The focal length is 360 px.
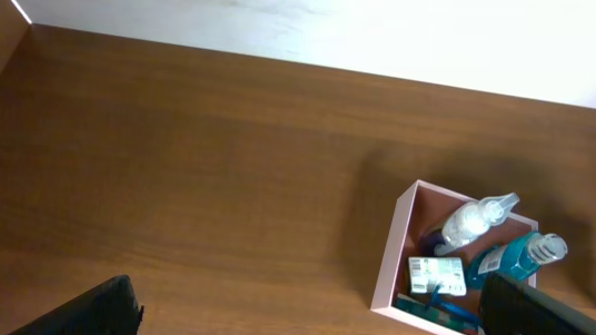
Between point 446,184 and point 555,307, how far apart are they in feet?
2.007

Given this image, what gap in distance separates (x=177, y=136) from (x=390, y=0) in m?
0.427

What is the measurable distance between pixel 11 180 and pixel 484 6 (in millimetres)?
804

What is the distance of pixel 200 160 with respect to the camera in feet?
2.057

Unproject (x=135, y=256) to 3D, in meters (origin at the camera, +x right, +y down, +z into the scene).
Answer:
(-0.245, 0.134, 0.554)

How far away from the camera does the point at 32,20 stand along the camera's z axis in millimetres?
724

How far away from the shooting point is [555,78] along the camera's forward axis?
2.229ft

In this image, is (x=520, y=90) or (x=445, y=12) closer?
(x=445, y=12)

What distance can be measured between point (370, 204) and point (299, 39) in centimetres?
33.4

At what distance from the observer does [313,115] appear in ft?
2.240

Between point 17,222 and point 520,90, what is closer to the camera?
point 17,222

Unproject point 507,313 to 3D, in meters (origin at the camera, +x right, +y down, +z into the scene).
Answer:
(0.049, 0.034, 0.082)

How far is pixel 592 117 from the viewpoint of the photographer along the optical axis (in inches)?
28.78

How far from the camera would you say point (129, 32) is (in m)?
0.720

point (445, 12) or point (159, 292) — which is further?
point (445, 12)

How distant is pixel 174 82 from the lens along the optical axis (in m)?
0.691

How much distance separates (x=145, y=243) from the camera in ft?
1.848

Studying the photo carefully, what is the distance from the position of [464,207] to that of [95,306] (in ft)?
1.602

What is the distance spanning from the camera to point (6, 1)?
667 millimetres

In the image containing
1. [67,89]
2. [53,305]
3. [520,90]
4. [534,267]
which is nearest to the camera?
[534,267]

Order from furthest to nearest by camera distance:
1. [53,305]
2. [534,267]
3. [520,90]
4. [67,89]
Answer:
[520,90], [67,89], [53,305], [534,267]

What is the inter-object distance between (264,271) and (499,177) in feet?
1.513

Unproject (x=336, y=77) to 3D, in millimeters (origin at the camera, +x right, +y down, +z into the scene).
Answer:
(78, -182, 724)
